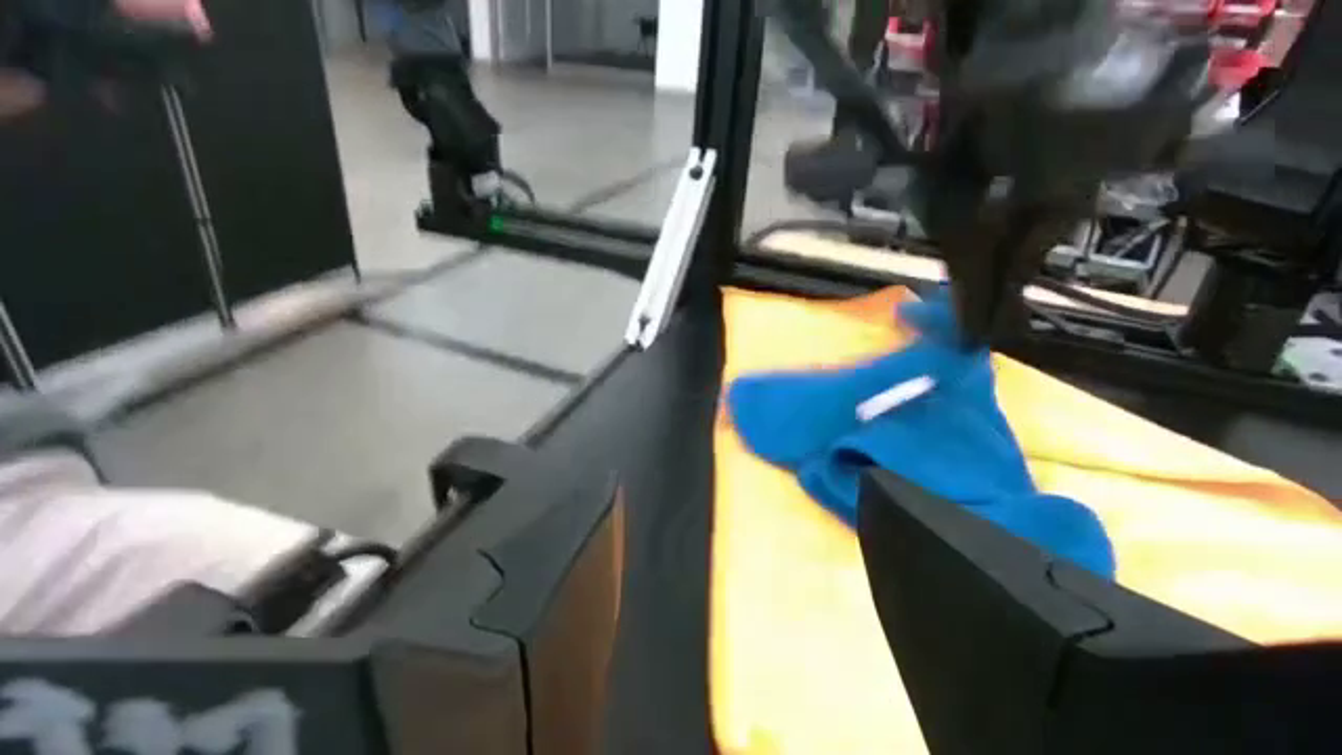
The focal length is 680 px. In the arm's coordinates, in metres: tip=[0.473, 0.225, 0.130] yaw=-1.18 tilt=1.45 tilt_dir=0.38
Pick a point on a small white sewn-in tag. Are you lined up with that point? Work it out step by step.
Small white sewn-in tag: pixel (911, 389)
Going straight down, the gripper lands: below the image
Gap right in the image ≈ 0.107 m
Gap up in the image ≈ 0.200 m
Image right, in the arm's axes = (cos(yaw), sin(yaw)) = (cos(-1.18), sin(-1.18)) = (0.381, -0.925)
Image up, in the arm's axes = (-sin(yaw), cos(yaw)) = (0.925, 0.381)
Move = gap right * image right + gap up * image up = 0.107 * (0.381, -0.925) + 0.200 * (0.925, 0.381) = (0.226, -0.023) m
Goal = tip + move = (0.473, 0.225) + (0.226, -0.023) = (0.699, 0.202) m
Distance to move = sqrt(0.226^2 + (-0.023)^2) = 0.227 m
Lined up (within 0.02 m)? 0.227 >= 0.02, so no
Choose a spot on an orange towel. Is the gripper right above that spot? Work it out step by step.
Orange towel: pixel (1223, 533)
Going straight down, the gripper lands: below the image
Gap right in the image ≈ 0.227 m
Gap up in the image ≈ 0.133 m
Image right, in the arm's axes = (cos(yaw), sin(yaw)) = (cos(-1.18), sin(-1.18)) = (0.381, -0.925)
Image up, in the arm's axes = (-sin(yaw), cos(yaw)) = (0.925, 0.381)
Move = gap right * image right + gap up * image up = 0.227 * (0.381, -0.925) + 0.133 * (0.925, 0.381) = (0.210, -0.159) m
Goal = tip + move = (0.473, 0.225) + (0.210, -0.159) = (0.683, 0.066) m
Distance to move = sqrt(0.210^2 + (-0.159)^2) = 0.263 m
Lined up (within 0.02 m)? 0.263 >= 0.02, so no
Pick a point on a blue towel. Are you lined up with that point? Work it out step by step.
Blue towel: pixel (944, 441)
Going straight down, the gripper lands: below the image
Gap right in the image ≈ 0.112 m
Gap up in the image ≈ 0.161 m
Image right, in the arm's axes = (cos(yaw), sin(yaw)) = (cos(-1.18), sin(-1.18)) = (0.381, -0.925)
Image up, in the arm's axes = (-sin(yaw), cos(yaw)) = (0.925, 0.381)
Move = gap right * image right + gap up * image up = 0.112 * (0.381, -0.925) + 0.161 * (0.925, 0.381) = (0.192, -0.042) m
Goal = tip + move = (0.473, 0.225) + (0.192, -0.042) = (0.665, 0.183) m
Distance to move = sqrt(0.192^2 + (-0.042)^2) = 0.197 m
Lined up (within 0.02 m)? 0.197 >= 0.02, so no
